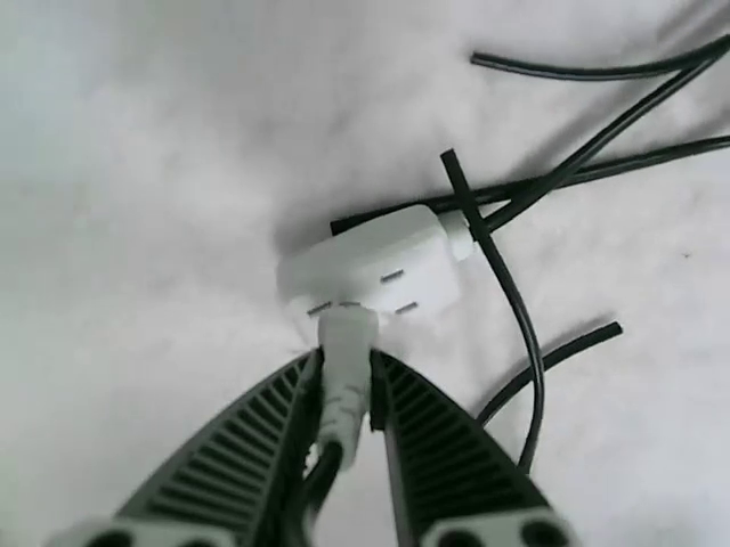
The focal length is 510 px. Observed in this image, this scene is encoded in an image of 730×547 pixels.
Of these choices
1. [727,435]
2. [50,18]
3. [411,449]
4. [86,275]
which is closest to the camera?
[411,449]

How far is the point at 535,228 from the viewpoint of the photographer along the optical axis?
0.566ft

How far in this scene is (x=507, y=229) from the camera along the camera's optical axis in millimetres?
172

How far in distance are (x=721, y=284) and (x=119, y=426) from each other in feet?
0.732

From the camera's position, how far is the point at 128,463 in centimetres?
19.3

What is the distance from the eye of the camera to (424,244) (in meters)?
0.154

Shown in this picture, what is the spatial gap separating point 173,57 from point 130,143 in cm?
2.8

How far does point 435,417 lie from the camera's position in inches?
4.14

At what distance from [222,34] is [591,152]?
0.113 m

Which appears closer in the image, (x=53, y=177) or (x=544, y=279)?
(x=53, y=177)

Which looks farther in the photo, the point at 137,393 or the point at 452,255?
the point at 137,393

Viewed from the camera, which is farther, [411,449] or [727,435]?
[727,435]

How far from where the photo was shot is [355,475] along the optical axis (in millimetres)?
203

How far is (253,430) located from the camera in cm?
10.0

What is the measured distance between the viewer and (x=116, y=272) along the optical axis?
6.58 inches

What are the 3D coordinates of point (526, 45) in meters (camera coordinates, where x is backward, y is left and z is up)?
(-0.152, -0.048, 0.067)

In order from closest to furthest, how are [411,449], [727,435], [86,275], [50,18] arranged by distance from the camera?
[411,449], [50,18], [86,275], [727,435]

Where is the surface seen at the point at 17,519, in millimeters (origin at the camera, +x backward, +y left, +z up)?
(-199, 135, -95)

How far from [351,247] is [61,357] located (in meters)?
0.107

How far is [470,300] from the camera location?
0.180 metres

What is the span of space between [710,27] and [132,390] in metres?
0.221

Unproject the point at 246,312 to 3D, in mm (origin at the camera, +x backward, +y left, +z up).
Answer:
(-175, 40, -13)
